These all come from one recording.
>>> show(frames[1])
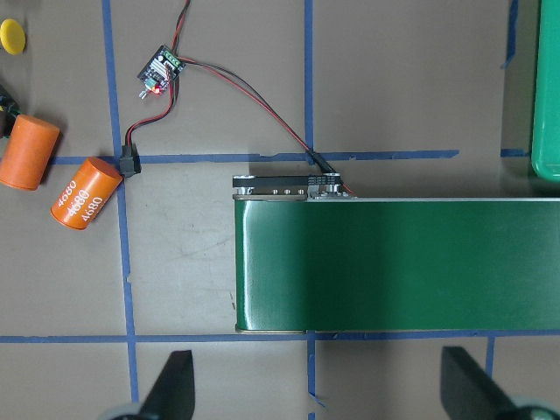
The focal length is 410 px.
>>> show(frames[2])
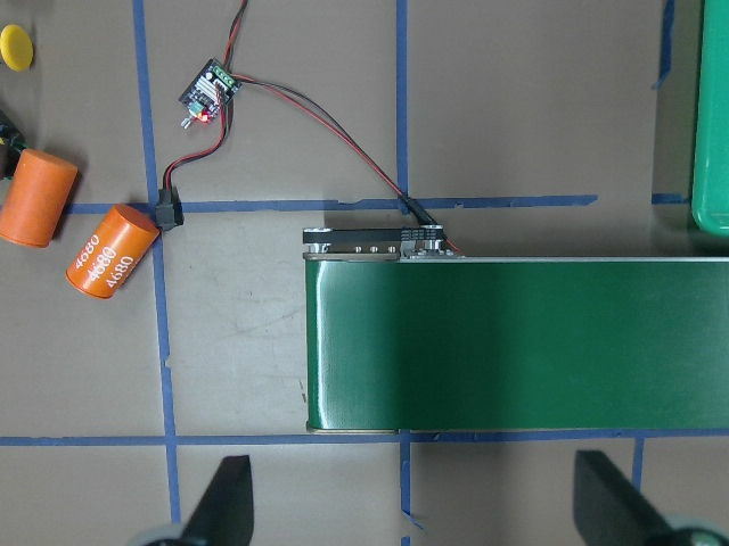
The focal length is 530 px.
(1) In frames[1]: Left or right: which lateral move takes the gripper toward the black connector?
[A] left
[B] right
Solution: [A]
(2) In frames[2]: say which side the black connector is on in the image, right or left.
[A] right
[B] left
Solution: [B]
